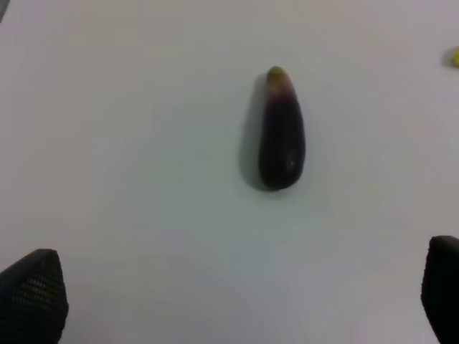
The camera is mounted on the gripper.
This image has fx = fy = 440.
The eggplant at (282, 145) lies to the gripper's right.
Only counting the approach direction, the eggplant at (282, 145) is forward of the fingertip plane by 27.5 centimetres.
